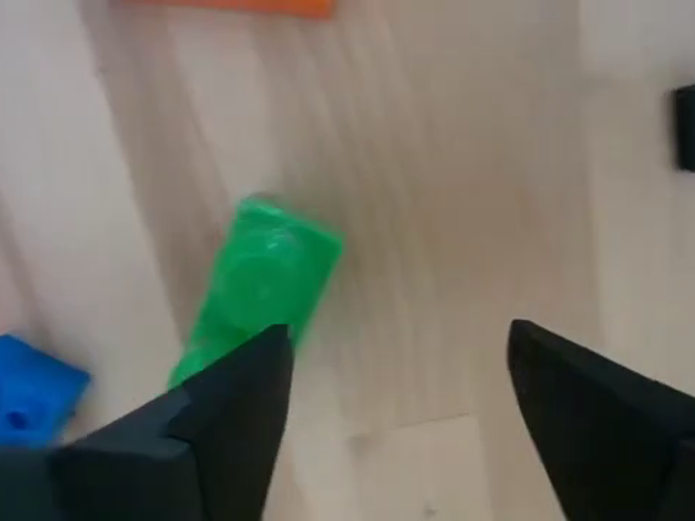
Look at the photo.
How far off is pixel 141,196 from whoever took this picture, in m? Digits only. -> 0.148
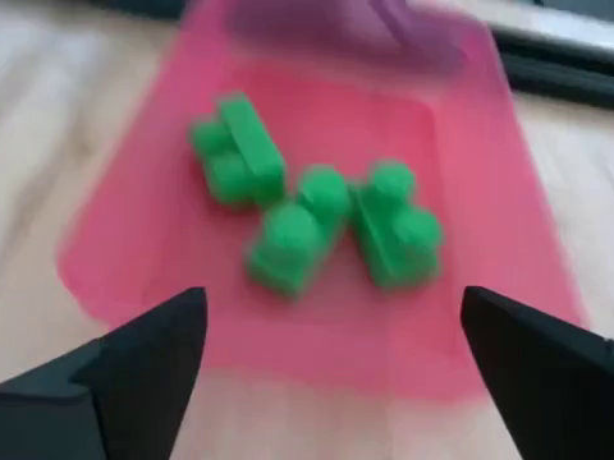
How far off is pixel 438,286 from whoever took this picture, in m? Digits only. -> 0.228
